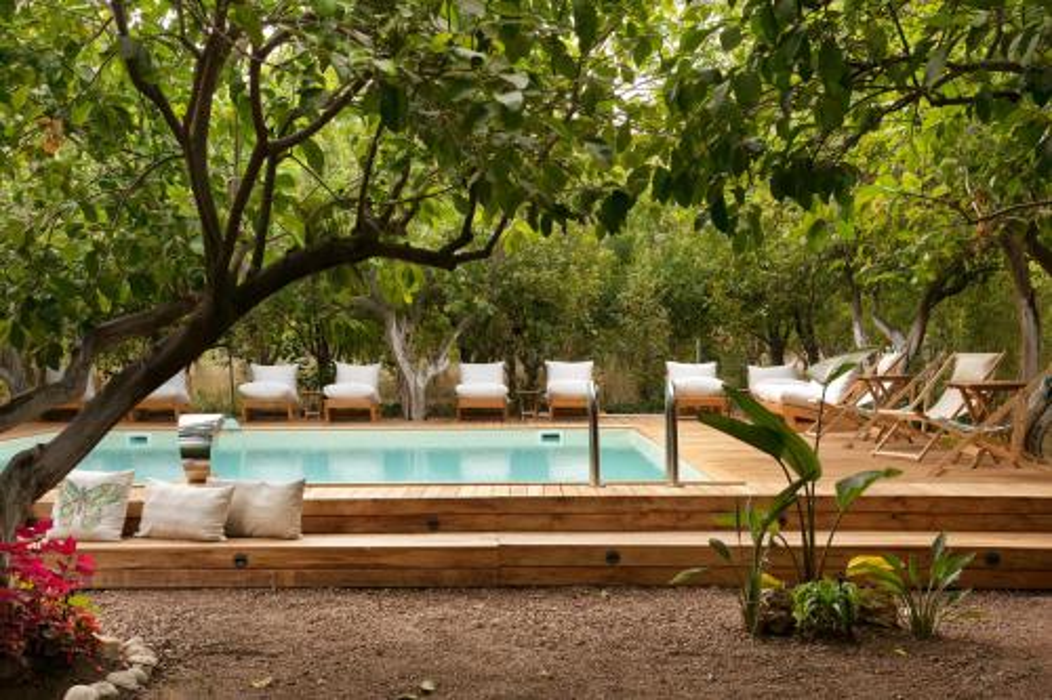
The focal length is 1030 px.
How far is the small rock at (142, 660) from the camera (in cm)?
426.2
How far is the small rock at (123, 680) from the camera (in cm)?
397.6
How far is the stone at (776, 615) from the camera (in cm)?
478.5
